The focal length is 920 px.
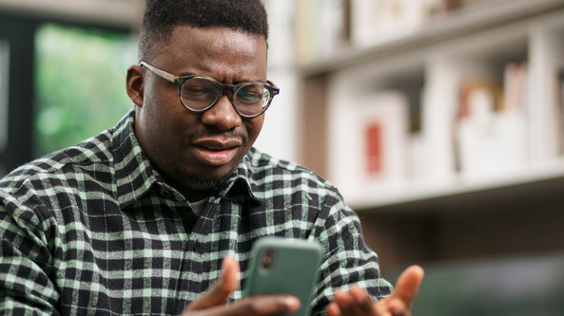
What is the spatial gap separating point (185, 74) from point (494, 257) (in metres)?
1.88

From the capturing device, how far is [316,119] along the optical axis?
307cm

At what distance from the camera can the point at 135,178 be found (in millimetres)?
1323

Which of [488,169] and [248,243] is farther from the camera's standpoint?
[488,169]

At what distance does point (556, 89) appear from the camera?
2.35 m

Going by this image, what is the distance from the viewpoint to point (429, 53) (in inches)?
108

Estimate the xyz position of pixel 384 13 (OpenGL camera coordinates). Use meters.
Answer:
(0.32, 0.45, -2.85)

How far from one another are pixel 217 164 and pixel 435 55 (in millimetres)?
1570

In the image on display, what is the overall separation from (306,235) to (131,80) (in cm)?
35

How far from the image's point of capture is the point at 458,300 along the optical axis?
8.45ft

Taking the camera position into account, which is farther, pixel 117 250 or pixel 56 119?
pixel 56 119

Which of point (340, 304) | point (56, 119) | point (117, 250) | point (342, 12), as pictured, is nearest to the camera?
point (340, 304)

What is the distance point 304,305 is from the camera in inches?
37.7

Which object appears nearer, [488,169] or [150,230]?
[150,230]

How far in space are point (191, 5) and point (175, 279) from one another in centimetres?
39

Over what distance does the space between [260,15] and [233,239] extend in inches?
13.1

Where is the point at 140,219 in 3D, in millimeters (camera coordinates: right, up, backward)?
(-204, -89, -1321)

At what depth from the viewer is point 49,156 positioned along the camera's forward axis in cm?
134

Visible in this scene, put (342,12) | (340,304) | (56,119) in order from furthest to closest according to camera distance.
(56,119) → (342,12) → (340,304)

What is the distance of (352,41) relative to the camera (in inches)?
116

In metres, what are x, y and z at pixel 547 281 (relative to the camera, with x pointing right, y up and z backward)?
(0.67, -0.31, -2.31)

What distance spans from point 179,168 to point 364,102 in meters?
1.76

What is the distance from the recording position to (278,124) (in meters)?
3.12
